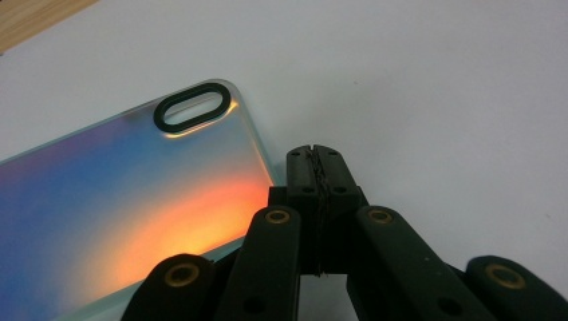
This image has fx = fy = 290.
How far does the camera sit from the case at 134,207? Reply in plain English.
From the viewpoint of this photo, the case at 134,207 is 99 mm away.
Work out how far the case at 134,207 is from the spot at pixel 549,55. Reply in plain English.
The distance of the case at 134,207 from the spot at pixel 549,55 is about 175 mm.
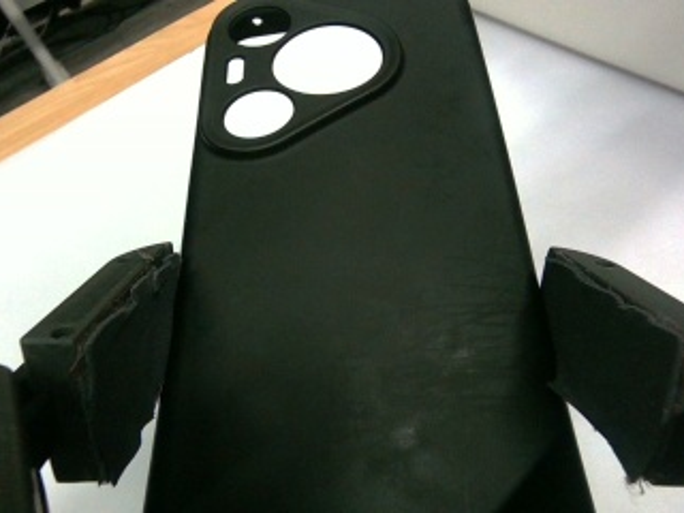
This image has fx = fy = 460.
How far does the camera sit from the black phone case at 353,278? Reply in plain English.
From the viewpoint of this photo, the black phone case at 353,278 is 83 mm away.
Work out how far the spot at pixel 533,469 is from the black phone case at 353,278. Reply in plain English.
The distance of the spot at pixel 533,469 from the black phone case at 353,278 is about 41 mm.
